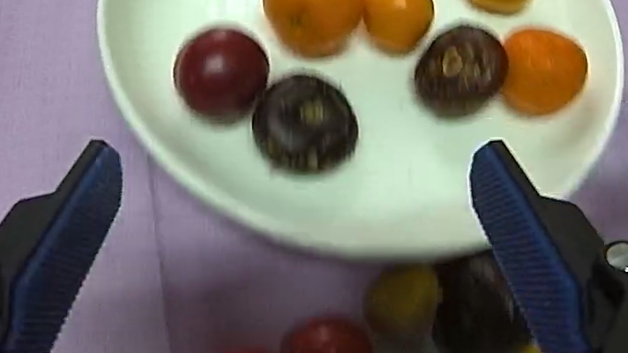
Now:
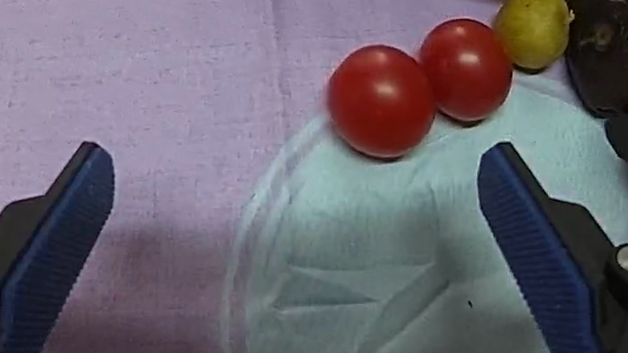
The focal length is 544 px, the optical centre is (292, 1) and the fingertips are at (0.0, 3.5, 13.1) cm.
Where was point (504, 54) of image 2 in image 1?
[368, 338]
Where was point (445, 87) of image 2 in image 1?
out of view
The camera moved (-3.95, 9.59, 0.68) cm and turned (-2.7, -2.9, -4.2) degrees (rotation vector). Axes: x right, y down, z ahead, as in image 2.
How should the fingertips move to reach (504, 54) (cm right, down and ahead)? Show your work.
In image 1: (368, 338)
Lens distortion: too large to triangulate
Depth ~ 15.4 cm
Right of the camera ~ 6.4 cm
Down from the camera ~ 1.6 cm
From the fingertips = (right, down, depth) - fingertips = (6.4, 1.6, 15.4) - (0.0, 3.5, 13.1) = (6.4, -1.9, 2.3) cm
Between the fingers? no
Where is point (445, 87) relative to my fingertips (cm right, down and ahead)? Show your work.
In image 1: out of view, so can't triangulate
Depth ~ 15.0 cm
Right of the camera ~ 4.4 cm
Down from the camera ~ 2.5 cm
From the fingertips = (right, down, depth) - fingertips = (4.4, 2.5, 15.0) - (0.0, 3.5, 13.1) = (4.4, -1.0, 1.9) cm
Between the fingers? no
